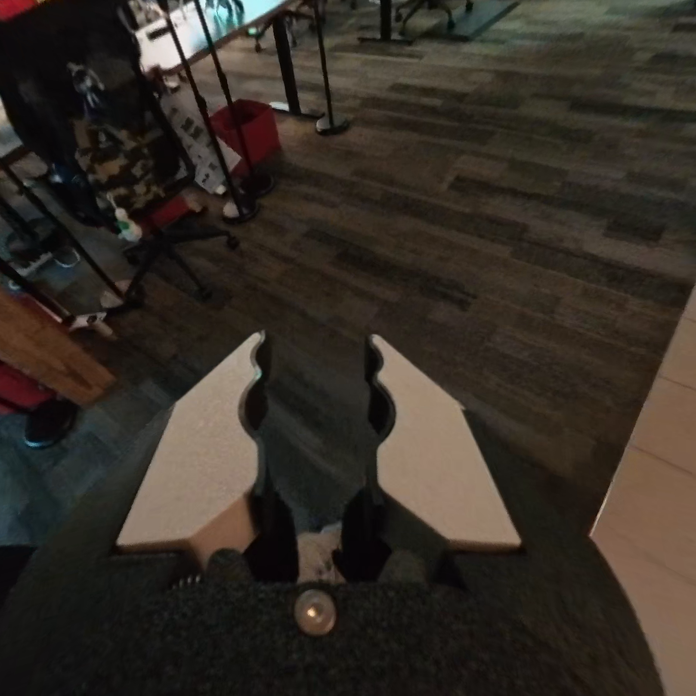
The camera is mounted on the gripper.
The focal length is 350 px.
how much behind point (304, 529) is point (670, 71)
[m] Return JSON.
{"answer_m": 1.38}
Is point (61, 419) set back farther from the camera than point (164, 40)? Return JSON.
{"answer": false}
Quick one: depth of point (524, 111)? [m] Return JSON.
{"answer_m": 2.47}
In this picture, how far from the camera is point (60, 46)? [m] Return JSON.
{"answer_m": 1.03}
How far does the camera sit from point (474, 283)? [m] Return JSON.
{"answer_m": 1.67}
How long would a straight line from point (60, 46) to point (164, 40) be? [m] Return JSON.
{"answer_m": 1.24}
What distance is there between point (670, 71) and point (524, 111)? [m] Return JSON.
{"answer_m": 0.92}
